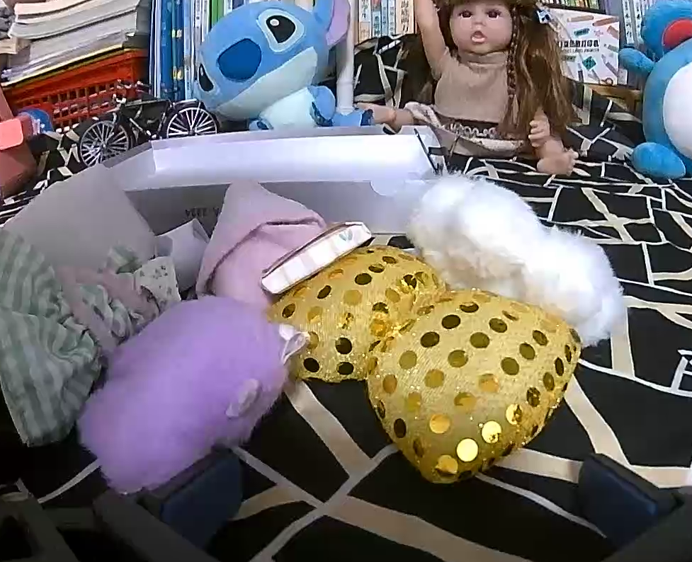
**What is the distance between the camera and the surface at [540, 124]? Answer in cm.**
About 50.1 cm.

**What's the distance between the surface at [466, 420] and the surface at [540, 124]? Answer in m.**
About 0.445 m.

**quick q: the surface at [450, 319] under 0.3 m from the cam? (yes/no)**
Yes.

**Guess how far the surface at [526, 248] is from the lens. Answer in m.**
About 0.179 m.

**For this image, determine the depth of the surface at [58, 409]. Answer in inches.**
About 6.1 in.

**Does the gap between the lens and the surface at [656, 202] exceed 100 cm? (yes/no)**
No.

